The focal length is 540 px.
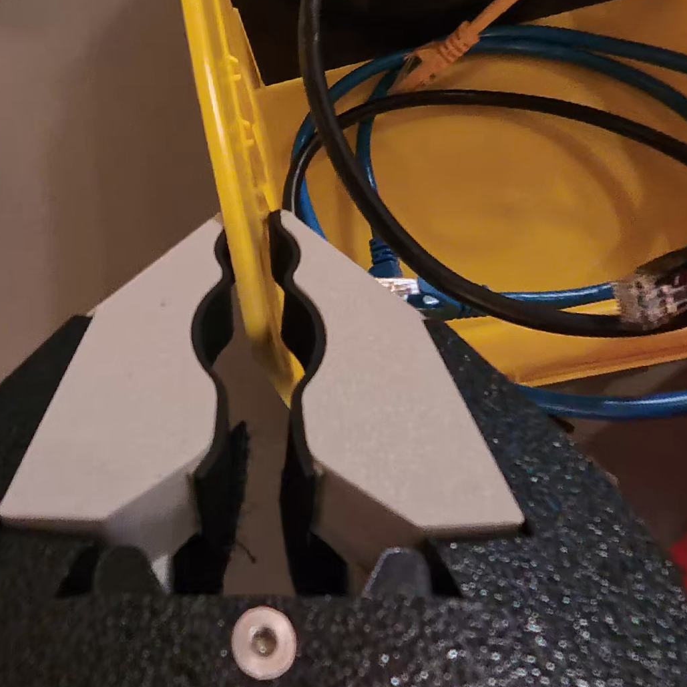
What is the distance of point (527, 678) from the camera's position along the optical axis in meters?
0.056

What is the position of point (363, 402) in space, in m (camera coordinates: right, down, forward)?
(0.002, 0.008, 0.083)

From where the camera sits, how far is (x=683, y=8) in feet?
0.748

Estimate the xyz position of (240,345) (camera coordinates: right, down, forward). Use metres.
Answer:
(-0.045, -0.002, 0.220)

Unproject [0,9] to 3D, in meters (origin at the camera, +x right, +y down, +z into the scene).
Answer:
(-0.190, -0.186, 0.246)

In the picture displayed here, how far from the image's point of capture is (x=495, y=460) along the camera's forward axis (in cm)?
7.8

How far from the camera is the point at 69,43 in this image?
0.243 meters

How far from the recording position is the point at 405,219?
220mm

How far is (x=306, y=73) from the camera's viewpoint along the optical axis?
12.7 cm

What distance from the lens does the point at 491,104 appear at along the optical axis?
8.32 inches

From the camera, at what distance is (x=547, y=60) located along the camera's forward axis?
8.95 inches

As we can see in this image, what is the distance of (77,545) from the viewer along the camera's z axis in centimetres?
6.1
